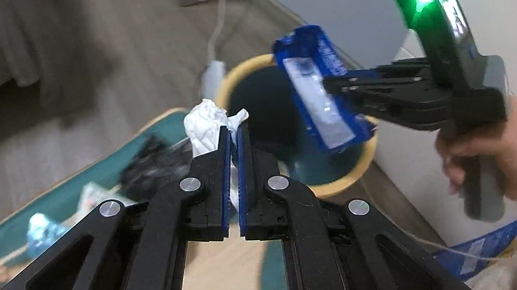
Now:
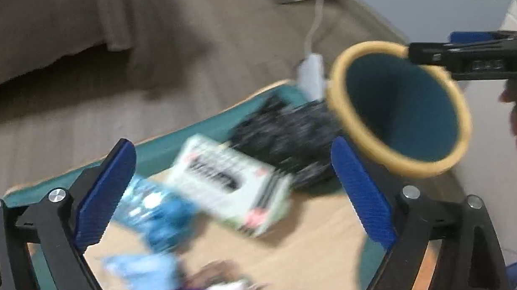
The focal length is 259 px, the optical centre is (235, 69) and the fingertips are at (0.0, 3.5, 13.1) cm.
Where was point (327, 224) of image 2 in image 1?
[224, 251]
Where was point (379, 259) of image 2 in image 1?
[282, 277]
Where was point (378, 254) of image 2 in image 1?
[279, 273]
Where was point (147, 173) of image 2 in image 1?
[60, 219]
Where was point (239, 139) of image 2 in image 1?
[127, 183]
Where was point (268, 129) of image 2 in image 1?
[150, 171]
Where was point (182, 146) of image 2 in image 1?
[81, 194]
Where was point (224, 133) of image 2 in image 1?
[112, 179]
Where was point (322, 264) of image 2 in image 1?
[226, 286]
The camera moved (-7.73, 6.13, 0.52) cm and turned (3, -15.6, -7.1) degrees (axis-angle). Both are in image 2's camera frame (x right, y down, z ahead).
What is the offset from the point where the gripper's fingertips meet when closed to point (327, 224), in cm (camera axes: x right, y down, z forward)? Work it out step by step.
In image 1: (224, 251)
Lens distortion: too large to triangulate
Depth by eye ~ 24.0 cm
Right of the camera ~ 10.4 cm
Down from the camera ~ 17.5 cm
From the fingertips = (right, down, depth) - fingertips = (10.4, 17.5, 24.0) - (0.0, 3.5, 13.1) = (10.4, 14.0, 10.9) cm
Between the fingers? no
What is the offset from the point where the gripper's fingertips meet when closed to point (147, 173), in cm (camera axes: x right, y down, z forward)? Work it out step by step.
In image 1: (60, 219)
Lens distortion: too large to triangulate
Depth by eye ~ 29.3 cm
Right of the camera ~ -11.1 cm
Down from the camera ~ 13.2 cm
From the fingertips = (right, down, depth) - fingertips = (-11.1, 13.2, 29.3) - (0.0, 3.5, 13.1) = (-11.1, 9.7, 16.2) cm
Between the fingers? no
